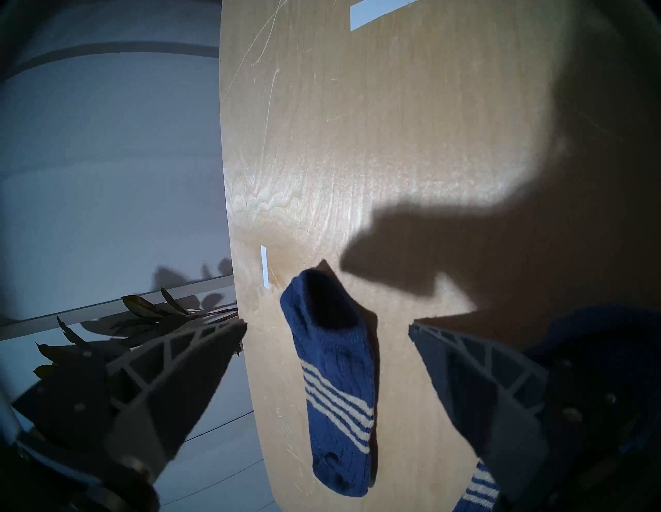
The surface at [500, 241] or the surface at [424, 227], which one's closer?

surface at [500, 241]

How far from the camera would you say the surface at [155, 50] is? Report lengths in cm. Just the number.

111.2

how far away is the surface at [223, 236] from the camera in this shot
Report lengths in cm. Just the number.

164.8

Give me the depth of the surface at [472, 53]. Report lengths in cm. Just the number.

7.6

